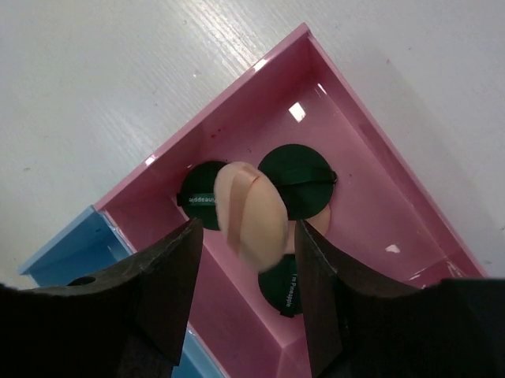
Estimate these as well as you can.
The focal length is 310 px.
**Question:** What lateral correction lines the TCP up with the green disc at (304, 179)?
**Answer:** Right 1.3 inches

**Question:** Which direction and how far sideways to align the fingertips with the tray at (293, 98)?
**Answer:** Right 1.1 inches

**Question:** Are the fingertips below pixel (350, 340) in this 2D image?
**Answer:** No

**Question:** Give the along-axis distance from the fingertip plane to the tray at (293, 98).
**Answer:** 4.0 inches

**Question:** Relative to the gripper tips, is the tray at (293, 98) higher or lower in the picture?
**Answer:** Higher

